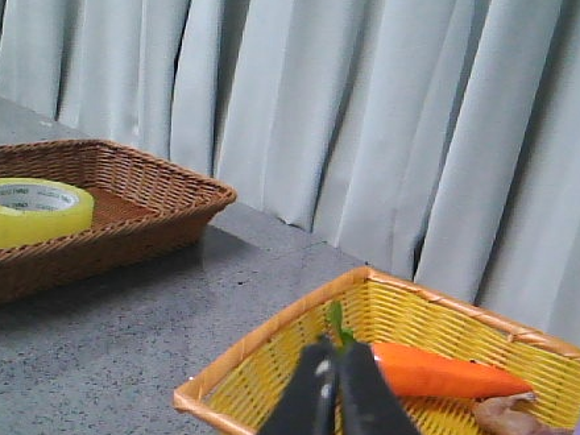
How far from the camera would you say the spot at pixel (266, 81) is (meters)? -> 0.842m
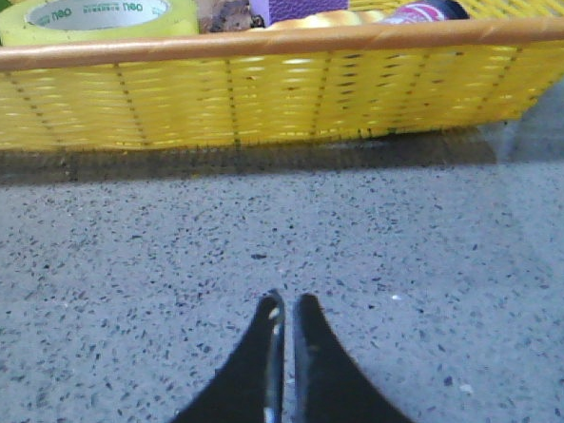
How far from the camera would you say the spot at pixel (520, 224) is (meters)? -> 0.207m
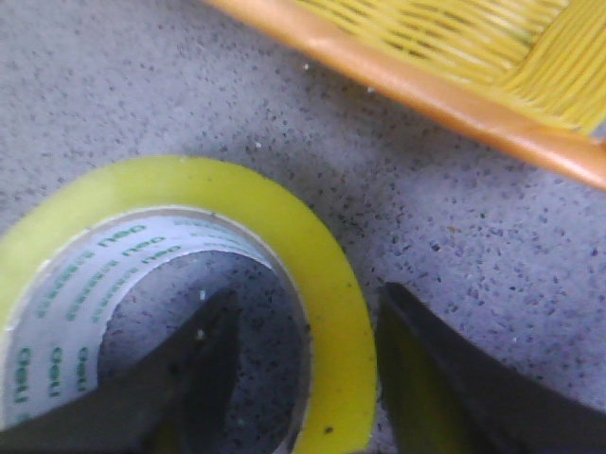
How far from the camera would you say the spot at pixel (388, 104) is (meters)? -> 0.177m
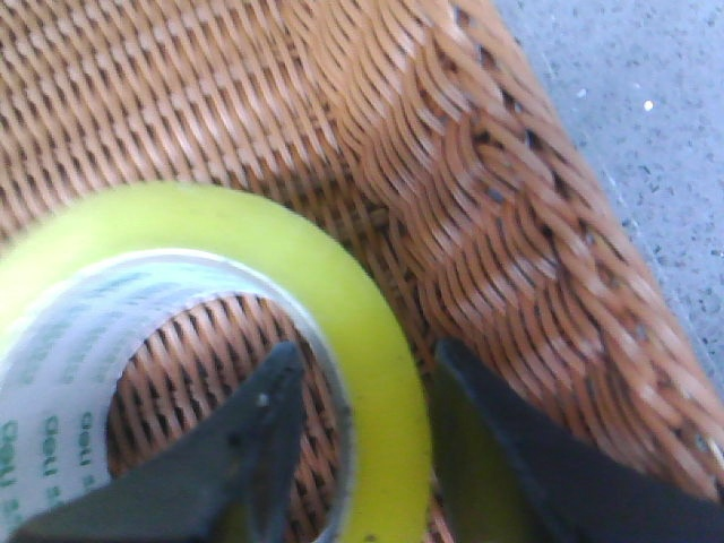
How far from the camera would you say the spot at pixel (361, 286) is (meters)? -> 0.115m
